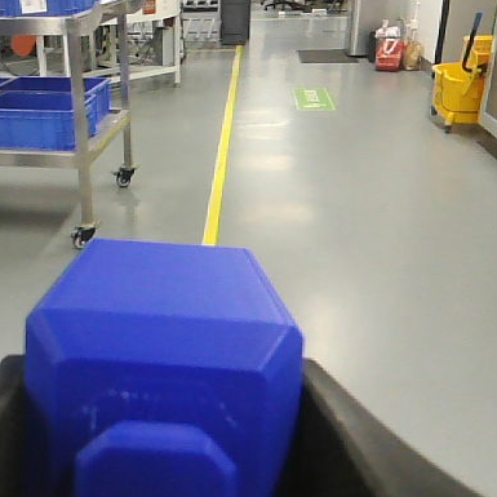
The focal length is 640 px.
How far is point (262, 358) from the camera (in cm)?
9.3
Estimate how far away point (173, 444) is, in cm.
8.8
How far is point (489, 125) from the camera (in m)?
3.497
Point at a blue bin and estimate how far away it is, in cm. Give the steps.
Location: (164, 349)
Edge pixels: (27, 404), (296, 413)
Apparent size = √((296 - 27)² + (413 - 404)²) = 269 px
Physical size ≈ 4.2 cm
Distance from the camera = focal length × physical size / apparent size = 640 × 4.2 / 269 = 10.0 cm
